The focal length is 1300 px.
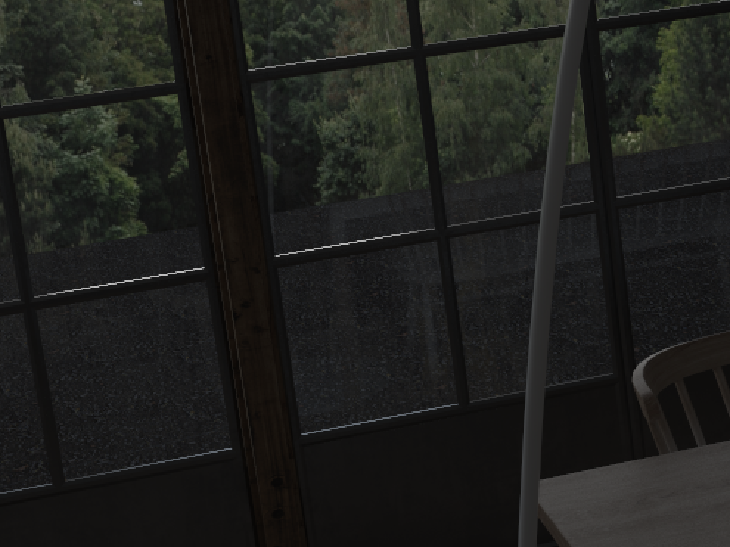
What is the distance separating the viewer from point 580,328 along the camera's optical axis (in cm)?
318

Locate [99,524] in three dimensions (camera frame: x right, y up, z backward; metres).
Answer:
(-0.60, -0.57, -3.09)

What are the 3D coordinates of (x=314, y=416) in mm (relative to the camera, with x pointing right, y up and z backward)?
(-115, -332, -3123)

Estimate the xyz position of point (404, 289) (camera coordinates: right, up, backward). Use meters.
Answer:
(0.10, -0.04, -3.09)

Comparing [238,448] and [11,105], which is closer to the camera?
[11,105]

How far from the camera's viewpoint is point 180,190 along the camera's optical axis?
2959mm

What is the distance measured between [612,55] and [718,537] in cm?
168

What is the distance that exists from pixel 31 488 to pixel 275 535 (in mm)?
564

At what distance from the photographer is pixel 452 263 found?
310cm

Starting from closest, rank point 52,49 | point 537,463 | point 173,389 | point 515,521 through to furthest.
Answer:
point 537,463
point 52,49
point 173,389
point 515,521

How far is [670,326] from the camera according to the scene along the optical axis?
3.22 metres

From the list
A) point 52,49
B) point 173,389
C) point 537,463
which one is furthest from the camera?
point 173,389

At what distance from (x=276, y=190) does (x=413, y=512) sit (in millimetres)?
853

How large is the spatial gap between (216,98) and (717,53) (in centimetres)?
122

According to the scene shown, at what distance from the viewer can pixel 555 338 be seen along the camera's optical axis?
318 cm

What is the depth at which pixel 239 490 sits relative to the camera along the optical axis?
10.3 feet

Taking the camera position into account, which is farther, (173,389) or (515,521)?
(515,521)

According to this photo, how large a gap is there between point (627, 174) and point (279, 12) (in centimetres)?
92

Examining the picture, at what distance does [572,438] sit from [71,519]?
47.2 inches

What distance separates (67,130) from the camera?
2891 mm

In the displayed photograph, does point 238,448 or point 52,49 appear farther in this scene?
point 238,448

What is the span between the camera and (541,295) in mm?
1368

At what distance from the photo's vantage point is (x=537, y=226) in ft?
10.2
